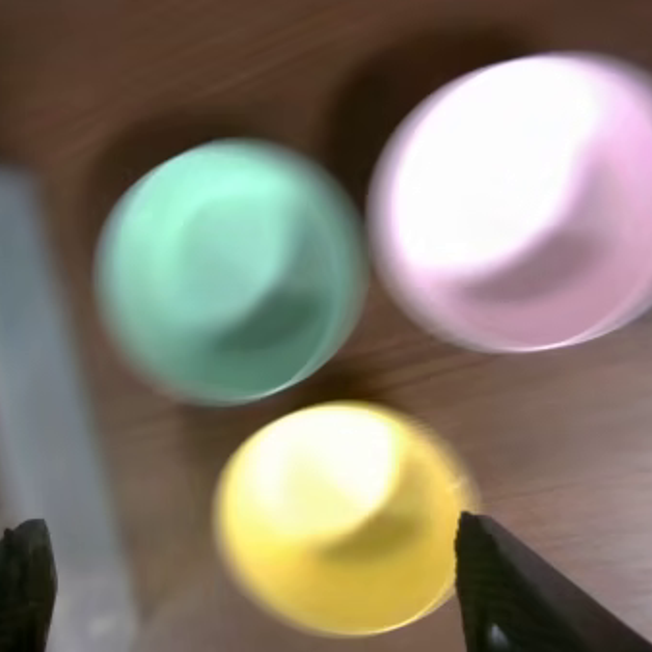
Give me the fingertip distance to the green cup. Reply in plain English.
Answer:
The green cup is 25 cm away.
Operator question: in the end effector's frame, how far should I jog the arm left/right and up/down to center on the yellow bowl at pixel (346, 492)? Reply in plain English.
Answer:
You'd move 6 cm right and 16 cm down.
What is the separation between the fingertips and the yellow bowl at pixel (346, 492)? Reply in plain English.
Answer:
Around 27 cm to the yellow bowl.
